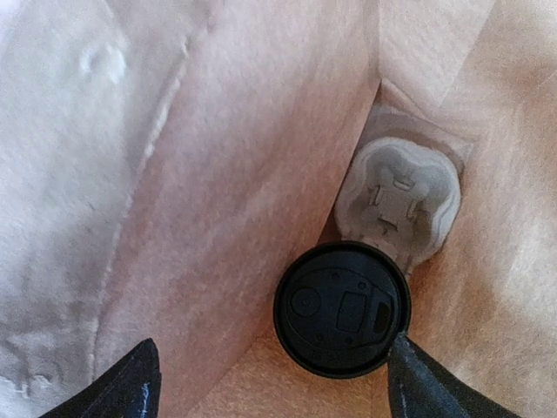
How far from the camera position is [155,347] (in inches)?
3.63

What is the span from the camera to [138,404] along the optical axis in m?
0.074

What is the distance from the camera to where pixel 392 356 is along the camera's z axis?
9.2 centimetres

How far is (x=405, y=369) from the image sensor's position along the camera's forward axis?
79mm

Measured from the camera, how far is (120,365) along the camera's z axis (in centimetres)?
7.2

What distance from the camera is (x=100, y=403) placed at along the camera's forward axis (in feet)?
0.181

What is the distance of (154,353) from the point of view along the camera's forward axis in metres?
0.090

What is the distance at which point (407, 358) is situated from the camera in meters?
0.079

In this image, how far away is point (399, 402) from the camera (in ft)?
0.265

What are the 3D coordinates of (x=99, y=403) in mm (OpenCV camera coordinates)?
(-42, 49, 55)
